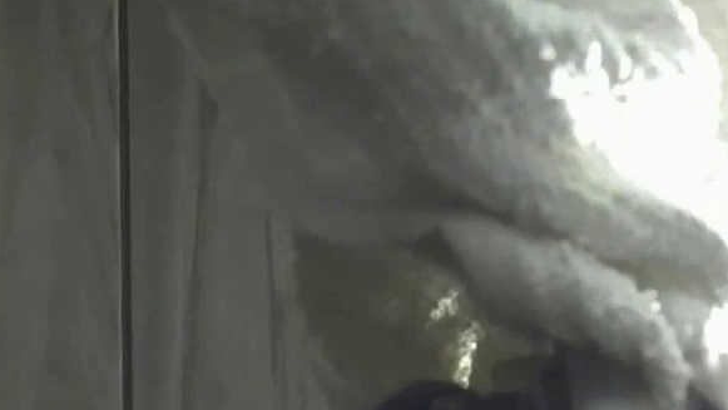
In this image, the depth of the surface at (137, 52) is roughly 67.8 cm.
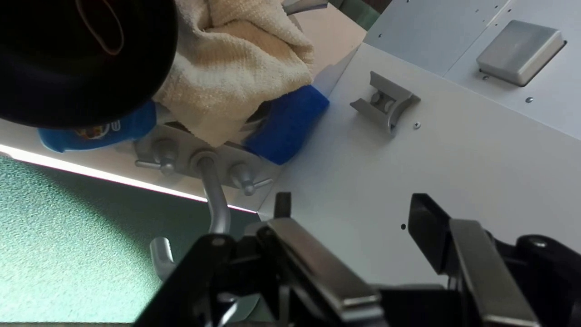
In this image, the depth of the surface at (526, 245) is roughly 12.6 cm.
